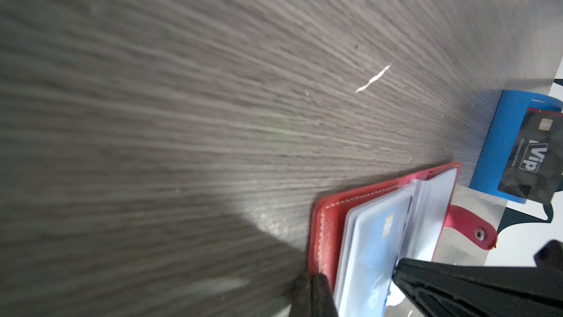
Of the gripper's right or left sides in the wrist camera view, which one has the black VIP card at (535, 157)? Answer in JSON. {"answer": "right"}
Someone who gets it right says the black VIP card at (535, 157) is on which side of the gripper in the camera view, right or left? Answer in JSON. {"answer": "right"}
